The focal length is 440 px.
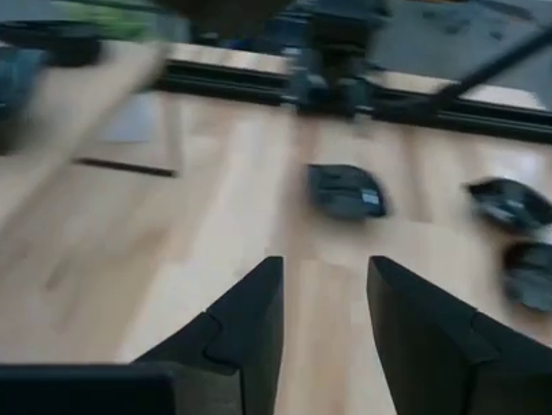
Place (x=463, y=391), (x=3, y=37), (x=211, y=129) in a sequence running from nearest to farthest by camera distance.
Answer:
(x=463, y=391) → (x=3, y=37) → (x=211, y=129)

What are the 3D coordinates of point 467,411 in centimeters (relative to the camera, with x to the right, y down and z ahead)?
(2.7, 2.8, 6.0)

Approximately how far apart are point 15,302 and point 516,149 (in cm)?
62.3

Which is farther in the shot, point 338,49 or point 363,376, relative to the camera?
point 338,49

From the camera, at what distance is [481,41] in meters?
3.330

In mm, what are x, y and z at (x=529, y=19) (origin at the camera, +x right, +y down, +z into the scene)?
(2229, -1649, 3724)

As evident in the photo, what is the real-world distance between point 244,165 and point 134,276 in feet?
0.648

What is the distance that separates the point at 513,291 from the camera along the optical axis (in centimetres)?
37.7

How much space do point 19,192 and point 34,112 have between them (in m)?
0.086

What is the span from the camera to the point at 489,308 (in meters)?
0.385

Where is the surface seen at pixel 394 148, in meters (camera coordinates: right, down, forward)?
(0.159, -0.080, 0.581)

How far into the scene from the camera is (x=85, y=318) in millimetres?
351

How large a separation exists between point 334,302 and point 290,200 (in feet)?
0.460

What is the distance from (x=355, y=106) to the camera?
0.618m

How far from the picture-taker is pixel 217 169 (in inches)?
20.34

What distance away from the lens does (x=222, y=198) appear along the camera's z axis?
0.478m

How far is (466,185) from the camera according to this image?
49.1cm

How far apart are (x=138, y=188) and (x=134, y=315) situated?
0.167 meters

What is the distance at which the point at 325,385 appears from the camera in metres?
0.321

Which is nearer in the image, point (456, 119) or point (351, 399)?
point (351, 399)

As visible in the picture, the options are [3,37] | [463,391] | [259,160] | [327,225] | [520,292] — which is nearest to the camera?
[463,391]

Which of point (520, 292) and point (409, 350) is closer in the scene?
point (409, 350)

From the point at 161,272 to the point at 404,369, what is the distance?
335 millimetres
